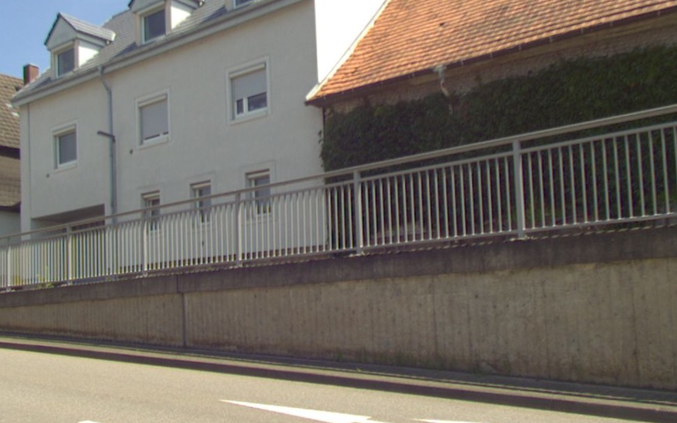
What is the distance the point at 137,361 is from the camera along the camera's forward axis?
39.1ft

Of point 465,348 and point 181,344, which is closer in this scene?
point 465,348

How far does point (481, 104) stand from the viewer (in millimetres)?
17096

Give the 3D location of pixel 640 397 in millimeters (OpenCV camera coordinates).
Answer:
(3219, 1955, 8295)

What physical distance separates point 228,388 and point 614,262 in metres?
4.95

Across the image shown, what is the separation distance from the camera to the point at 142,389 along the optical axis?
9.53 m

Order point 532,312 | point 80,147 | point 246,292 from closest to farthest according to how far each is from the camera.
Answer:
point 532,312 < point 246,292 < point 80,147

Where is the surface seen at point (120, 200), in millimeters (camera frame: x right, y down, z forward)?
(-7108, -356, 23711)

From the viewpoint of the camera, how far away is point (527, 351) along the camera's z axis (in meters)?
9.35

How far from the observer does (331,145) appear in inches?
746

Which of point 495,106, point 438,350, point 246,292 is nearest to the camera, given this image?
point 438,350

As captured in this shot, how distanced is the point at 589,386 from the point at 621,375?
379mm

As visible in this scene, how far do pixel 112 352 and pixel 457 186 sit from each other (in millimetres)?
8409

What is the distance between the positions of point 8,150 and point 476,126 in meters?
21.9

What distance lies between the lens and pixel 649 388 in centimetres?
852

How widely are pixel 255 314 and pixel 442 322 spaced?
3333 millimetres

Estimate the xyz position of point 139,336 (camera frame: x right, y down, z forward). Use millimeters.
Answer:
(-3724, 2286, 13550)

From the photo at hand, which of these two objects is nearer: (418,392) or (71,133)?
(418,392)

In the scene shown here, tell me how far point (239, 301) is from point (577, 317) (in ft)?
17.9

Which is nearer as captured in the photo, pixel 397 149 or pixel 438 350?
pixel 438 350

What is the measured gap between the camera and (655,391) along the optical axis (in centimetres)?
846

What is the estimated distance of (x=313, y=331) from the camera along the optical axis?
11.3 meters

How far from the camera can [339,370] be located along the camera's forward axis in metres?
10.5
